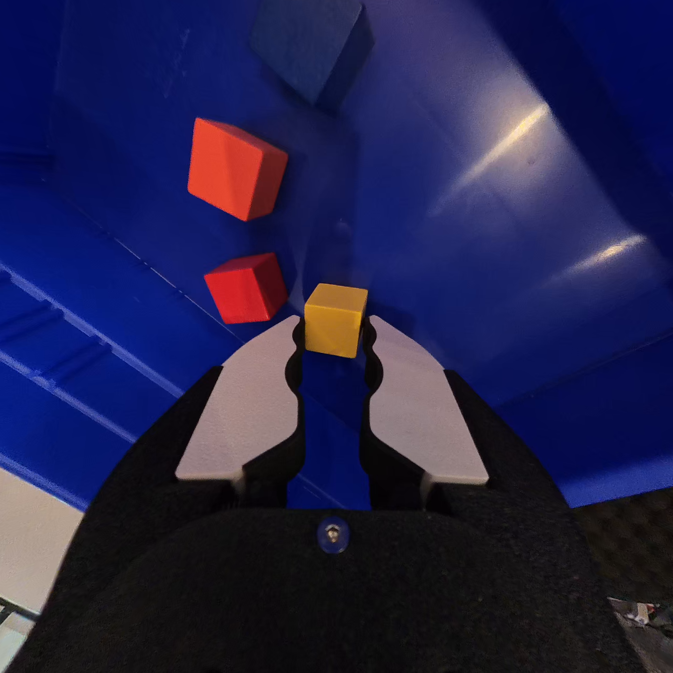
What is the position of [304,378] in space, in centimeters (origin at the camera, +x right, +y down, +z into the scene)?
(-2.1, 2.7, 18.2)

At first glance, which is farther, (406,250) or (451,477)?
(406,250)

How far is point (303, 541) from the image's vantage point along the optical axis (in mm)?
48

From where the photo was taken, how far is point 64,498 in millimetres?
98

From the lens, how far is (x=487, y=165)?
0.10 m

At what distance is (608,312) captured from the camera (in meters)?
0.12

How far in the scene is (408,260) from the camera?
0.13 metres

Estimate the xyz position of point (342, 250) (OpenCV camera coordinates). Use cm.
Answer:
(0.3, -4.1, 13.4)

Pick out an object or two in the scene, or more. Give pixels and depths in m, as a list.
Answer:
- glossy orange cube (233, 167): 0.100 m
- glossy red cube (246, 289): 0.126 m
- small yellow cube (333, 320): 0.123 m
- dark blue cube (310, 47): 0.080 m

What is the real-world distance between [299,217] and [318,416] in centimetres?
12.0

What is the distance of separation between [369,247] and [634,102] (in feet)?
0.30

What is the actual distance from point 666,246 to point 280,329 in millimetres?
150

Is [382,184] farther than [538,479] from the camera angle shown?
Yes

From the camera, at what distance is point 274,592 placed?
43mm

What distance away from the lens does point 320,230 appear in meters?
0.13

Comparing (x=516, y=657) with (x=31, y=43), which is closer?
(x=516, y=657)

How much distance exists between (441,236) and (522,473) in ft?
0.31

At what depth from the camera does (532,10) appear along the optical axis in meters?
0.08
